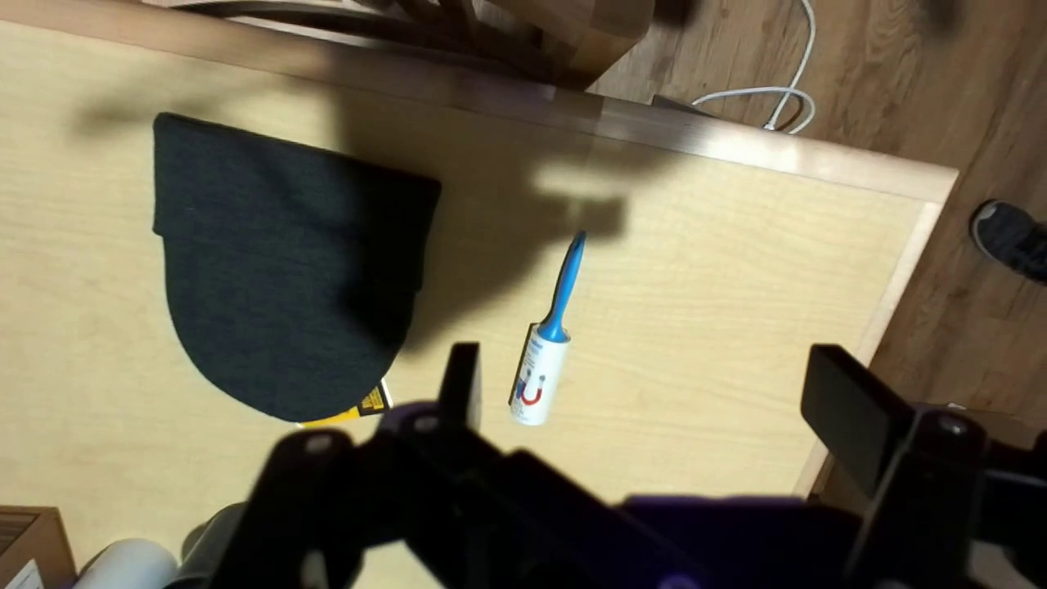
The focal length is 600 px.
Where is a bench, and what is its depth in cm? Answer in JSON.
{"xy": [694, 368], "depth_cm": 51.3}
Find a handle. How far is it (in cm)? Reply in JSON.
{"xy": [563, 287], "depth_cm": 47.2}
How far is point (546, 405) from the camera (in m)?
0.487
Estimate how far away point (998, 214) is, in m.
1.277
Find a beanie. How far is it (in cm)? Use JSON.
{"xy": [286, 269], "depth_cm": 44.7}
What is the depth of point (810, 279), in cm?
48.2
